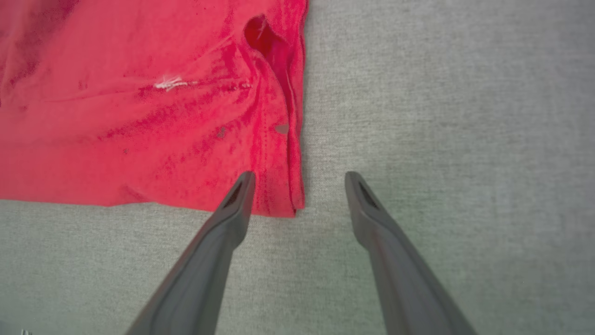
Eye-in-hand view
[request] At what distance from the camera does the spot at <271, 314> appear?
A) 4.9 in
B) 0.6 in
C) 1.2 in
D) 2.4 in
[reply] A) 4.9 in
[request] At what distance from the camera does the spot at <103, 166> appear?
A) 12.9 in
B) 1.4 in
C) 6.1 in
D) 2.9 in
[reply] C) 6.1 in
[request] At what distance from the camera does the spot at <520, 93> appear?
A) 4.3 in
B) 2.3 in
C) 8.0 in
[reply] A) 4.3 in
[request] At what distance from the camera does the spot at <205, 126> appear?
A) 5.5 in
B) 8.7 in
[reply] A) 5.5 in
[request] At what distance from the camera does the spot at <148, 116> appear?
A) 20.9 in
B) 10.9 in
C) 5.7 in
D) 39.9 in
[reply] C) 5.7 in
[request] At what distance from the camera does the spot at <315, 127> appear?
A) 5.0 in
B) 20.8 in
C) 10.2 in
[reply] A) 5.0 in
